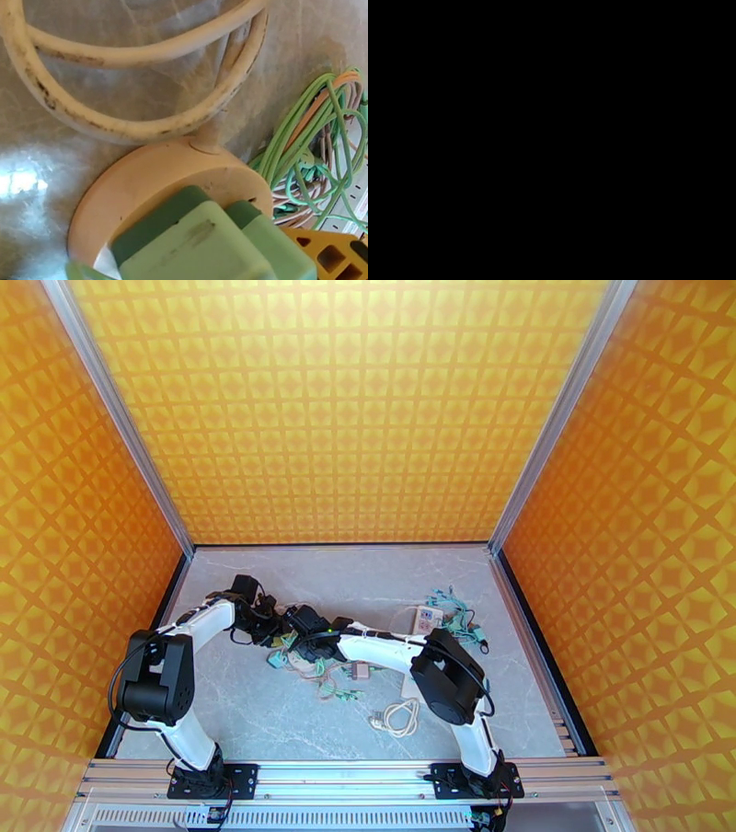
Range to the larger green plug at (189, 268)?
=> In this image, the depth of the larger green plug at (189, 268) is roughly 9.6 centimetres.
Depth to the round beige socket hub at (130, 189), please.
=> The camera's distance to the round beige socket hub at (130, 189) comes out to 12.0 centimetres.
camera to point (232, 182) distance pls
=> The range from the camera to point (232, 182) is 13.0 centimetres.
